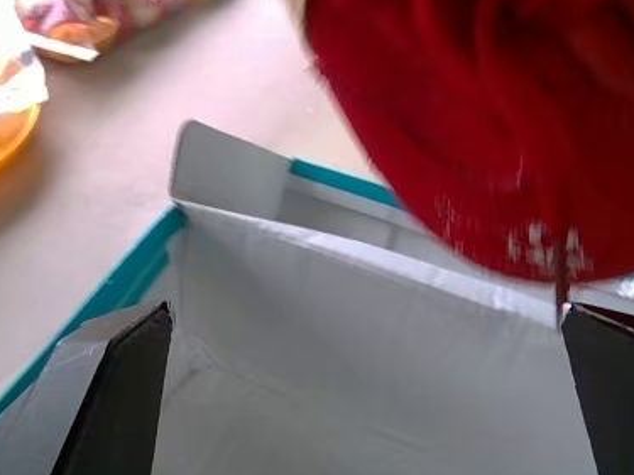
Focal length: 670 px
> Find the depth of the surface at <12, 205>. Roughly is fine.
0.38 m
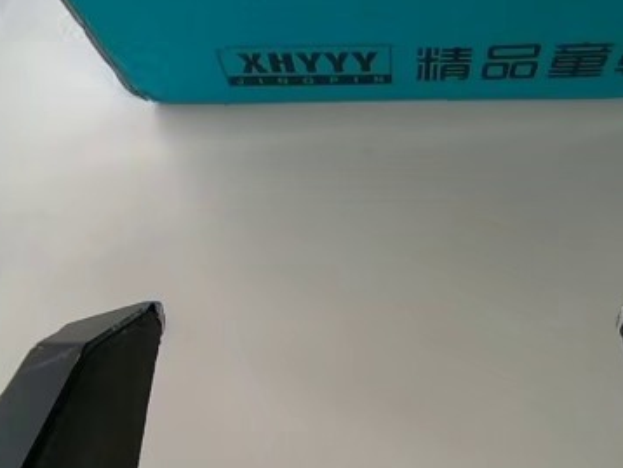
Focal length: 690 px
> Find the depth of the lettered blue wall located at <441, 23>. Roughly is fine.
0.20 m
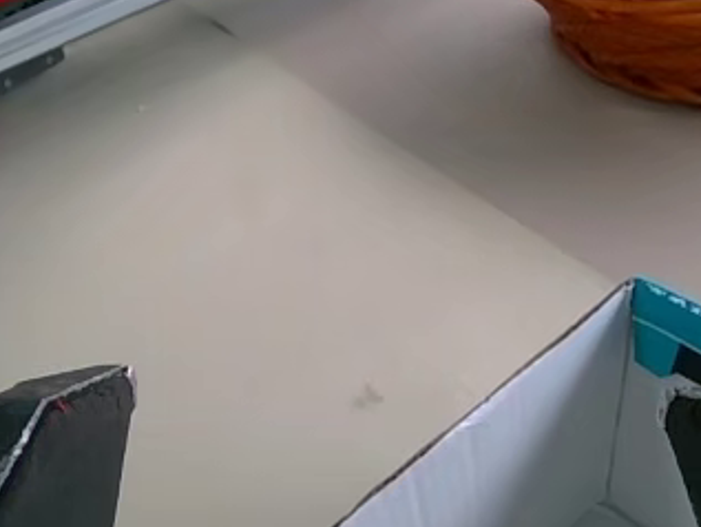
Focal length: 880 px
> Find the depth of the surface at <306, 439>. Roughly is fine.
0.30 m
